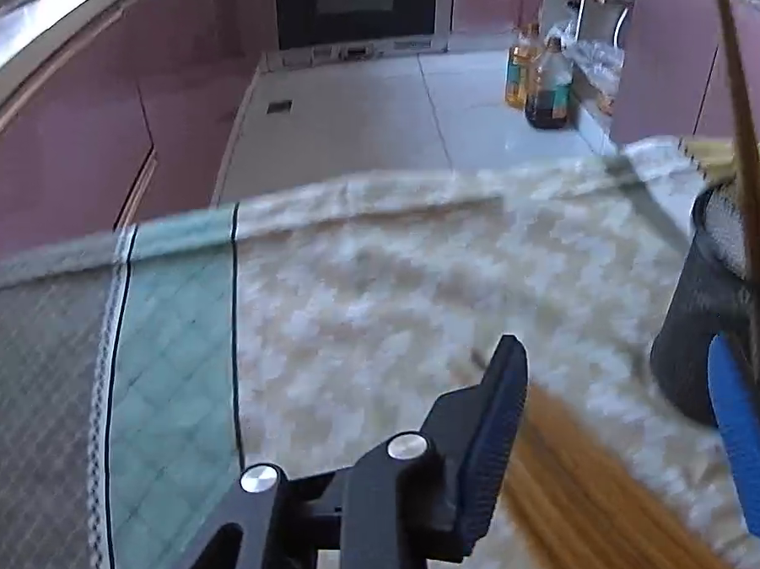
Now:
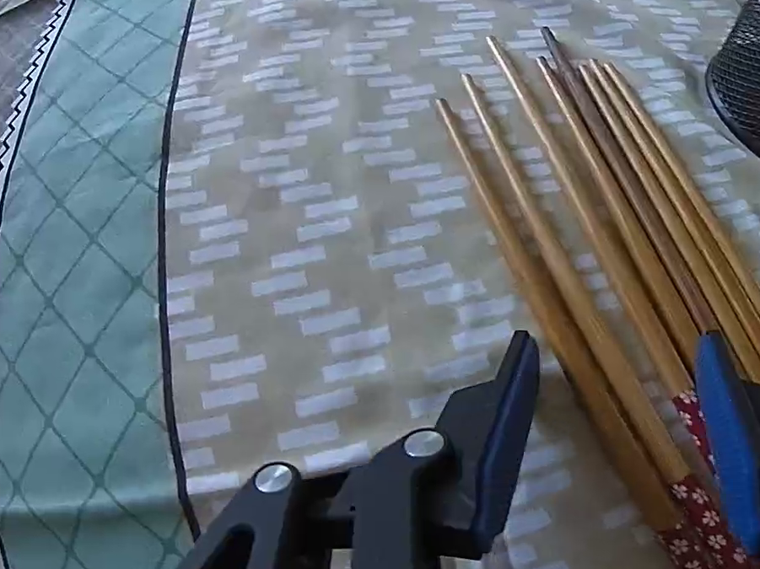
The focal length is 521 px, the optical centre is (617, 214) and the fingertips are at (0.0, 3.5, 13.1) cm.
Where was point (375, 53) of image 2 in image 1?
[386, 371]
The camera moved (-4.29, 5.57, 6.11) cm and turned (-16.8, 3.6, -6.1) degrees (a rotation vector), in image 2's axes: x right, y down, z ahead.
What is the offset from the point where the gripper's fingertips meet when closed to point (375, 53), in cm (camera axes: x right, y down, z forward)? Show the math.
Match in image 1: (386, 371)
Lens distortion: too large to triangulate
Estimated depth ≈ 17.1 cm
Right of the camera ≈ -8.9 cm
Down from the camera ≈ -5.9 cm
From the fingertips = (right, down, depth) − fingertips = (-8.9, -5.9, 17.1) − (0.0, 3.5, 13.1) = (-8.9, -9.4, 4.0) cm
Between the fingers? no
